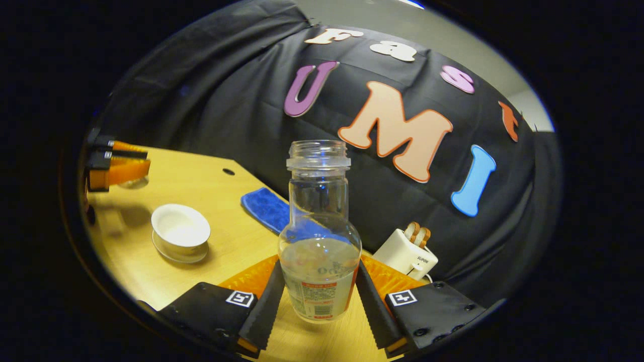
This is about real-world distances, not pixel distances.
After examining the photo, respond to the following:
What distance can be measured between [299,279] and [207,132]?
99.0 centimetres

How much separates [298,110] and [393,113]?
37.0cm

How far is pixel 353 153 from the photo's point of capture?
1.772 feet

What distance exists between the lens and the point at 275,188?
663 millimetres

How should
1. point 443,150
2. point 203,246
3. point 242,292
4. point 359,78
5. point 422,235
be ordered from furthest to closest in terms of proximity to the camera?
point 359,78 → point 443,150 → point 422,235 → point 203,246 → point 242,292

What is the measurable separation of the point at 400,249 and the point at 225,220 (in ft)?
1.378

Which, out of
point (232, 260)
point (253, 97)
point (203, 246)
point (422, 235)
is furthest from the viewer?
point (253, 97)

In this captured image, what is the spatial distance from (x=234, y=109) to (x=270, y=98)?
8.83 inches

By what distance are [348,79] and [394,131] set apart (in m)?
0.328

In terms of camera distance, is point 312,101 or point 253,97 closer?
point 312,101

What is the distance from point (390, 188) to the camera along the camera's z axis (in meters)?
0.508

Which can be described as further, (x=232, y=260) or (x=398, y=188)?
(x=398, y=188)

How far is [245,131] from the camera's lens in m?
0.679

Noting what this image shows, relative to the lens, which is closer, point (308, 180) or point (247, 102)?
point (308, 180)

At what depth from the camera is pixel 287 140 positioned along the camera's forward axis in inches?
24.54

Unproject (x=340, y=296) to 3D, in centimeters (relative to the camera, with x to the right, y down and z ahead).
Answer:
(1.4, 10.3, 10.0)

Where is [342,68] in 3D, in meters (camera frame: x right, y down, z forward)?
(0.084, -0.603, 0.532)

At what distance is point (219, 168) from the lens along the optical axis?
22.78 inches

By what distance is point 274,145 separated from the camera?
64.3cm

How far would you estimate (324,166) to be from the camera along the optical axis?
3.58 inches

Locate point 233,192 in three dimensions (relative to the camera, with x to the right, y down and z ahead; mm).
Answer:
(-300, 27, 469)

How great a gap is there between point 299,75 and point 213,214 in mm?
769

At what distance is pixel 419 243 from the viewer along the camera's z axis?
35.6 cm
